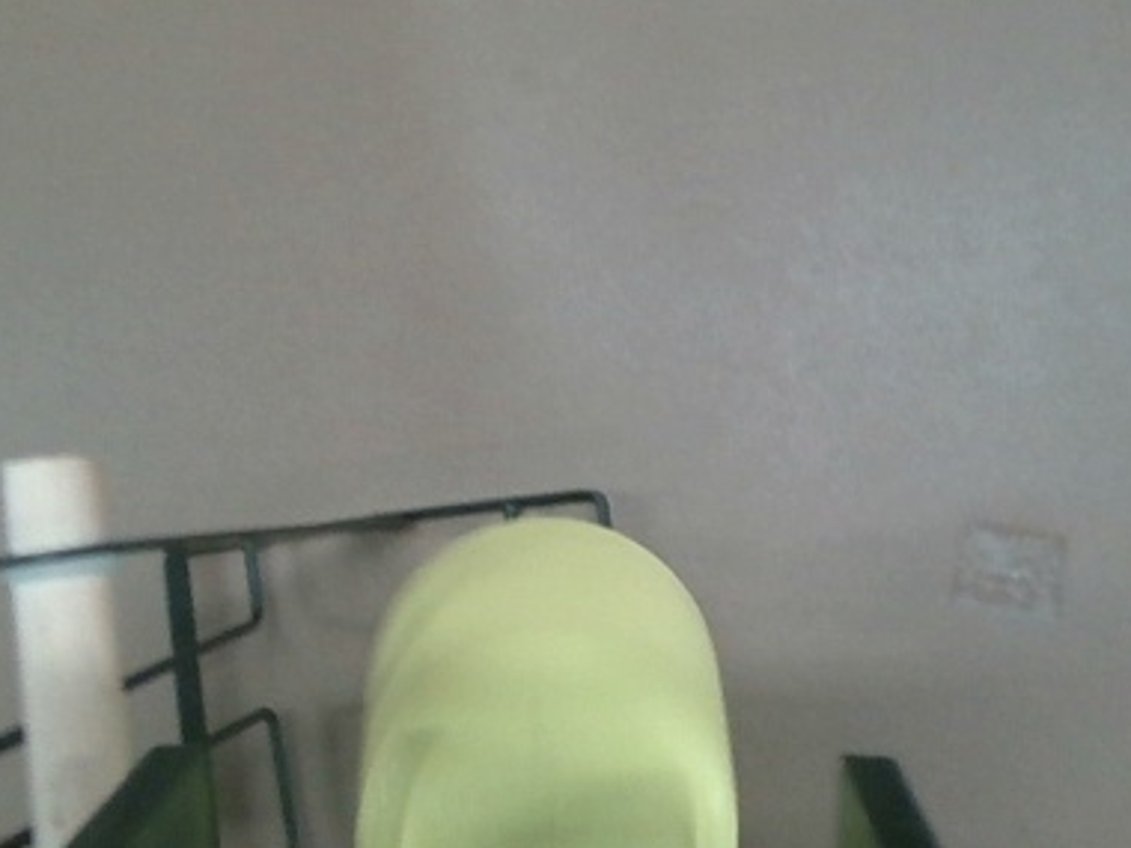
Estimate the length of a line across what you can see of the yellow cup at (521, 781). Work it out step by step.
Physical span ≈ 5.6 cm
Edge pixels: (358, 781), (736, 781)
Apparent span = 736 - 358 = 378 px
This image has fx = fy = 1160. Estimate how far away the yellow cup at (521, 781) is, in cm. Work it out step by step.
Distance = focal length × physical span / apparent span = 1160 × 5.6 / 378 = 17.2 cm
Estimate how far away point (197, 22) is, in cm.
36.8
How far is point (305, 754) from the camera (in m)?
0.339
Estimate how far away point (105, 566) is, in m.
0.168
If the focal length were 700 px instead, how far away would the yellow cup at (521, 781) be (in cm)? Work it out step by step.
Distance = focal length × physical span / apparent span = 700 × 5.6 / 378 = 10.4 cm
